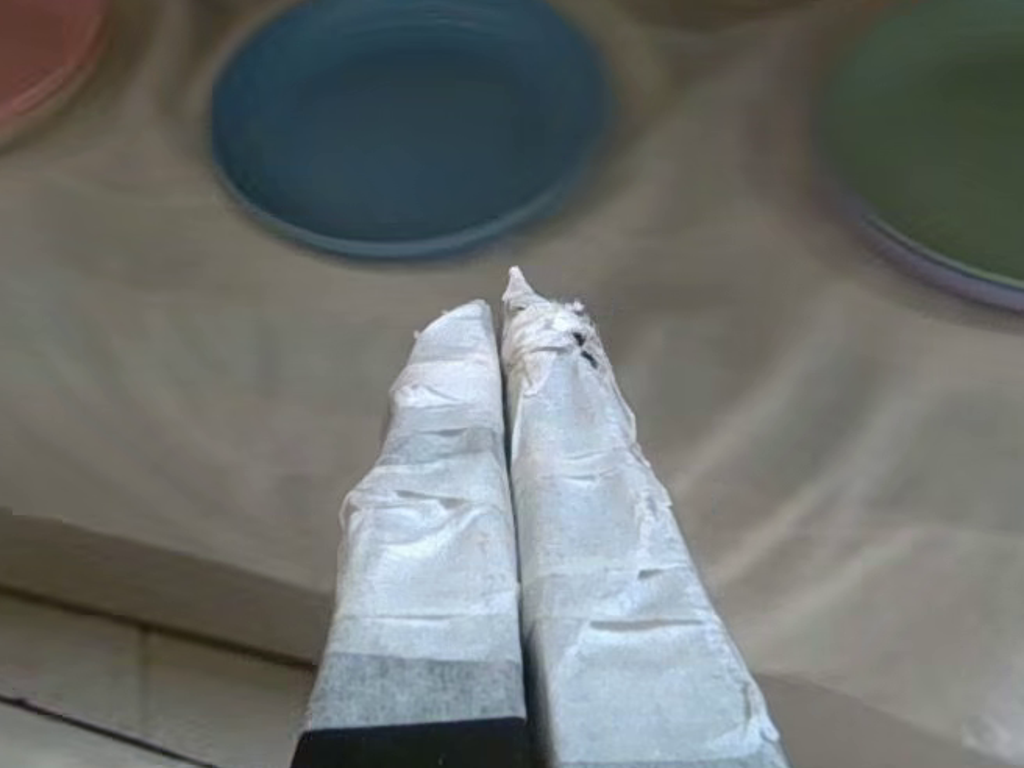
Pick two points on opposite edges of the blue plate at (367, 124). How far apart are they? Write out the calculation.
Actual size ≈ 19.9 cm
Edge pixels: (210, 155), (610, 78)
Apparent size = √((610 − 210)² + (155 − 78)²) = 407 px
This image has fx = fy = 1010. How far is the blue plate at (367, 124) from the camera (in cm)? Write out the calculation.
Distance = focal length × actual size / apparent size = 1010 × 19.9 / 407 = 49.4 cm
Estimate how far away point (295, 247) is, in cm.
47.1
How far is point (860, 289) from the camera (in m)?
0.414
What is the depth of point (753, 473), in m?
0.437
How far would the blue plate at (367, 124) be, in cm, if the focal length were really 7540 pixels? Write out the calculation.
Distance = focal length × actual size / apparent size = 7540 × 19.9 / 407 = 368.7 cm
